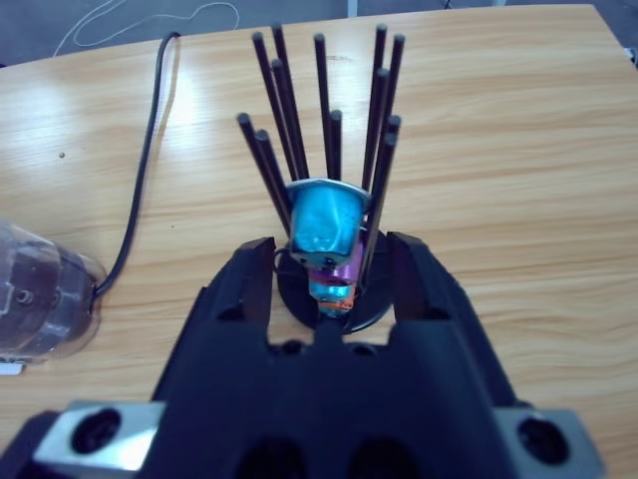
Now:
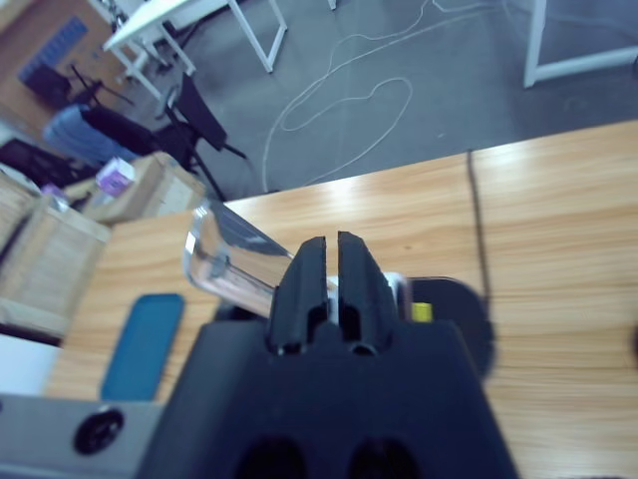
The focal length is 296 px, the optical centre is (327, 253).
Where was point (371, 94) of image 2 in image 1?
[192, 16]
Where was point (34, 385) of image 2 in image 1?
out of view
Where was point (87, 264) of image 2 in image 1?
out of view
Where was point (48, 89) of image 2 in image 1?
out of view
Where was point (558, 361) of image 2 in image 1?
[190, 291]
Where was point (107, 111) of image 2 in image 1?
out of view
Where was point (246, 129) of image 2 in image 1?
[26, 40]
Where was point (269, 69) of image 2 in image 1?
out of view
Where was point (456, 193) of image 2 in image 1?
[139, 85]
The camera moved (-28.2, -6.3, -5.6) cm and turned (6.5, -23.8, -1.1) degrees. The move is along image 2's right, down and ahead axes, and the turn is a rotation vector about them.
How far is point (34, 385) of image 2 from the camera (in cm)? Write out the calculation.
Same point in image 1: out of view, so can't triangulate
Depth ≈ 72.7 cm
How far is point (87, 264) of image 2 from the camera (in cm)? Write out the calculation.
Same point in image 1: out of view, so can't triangulate
Depth ≈ 104.4 cm
